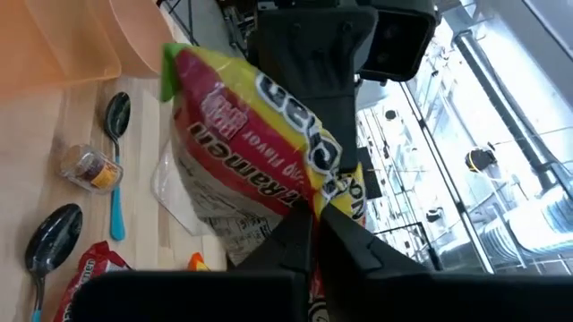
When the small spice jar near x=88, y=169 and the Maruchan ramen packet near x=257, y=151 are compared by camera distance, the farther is the small spice jar.
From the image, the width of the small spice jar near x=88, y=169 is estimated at 40 millimeters.
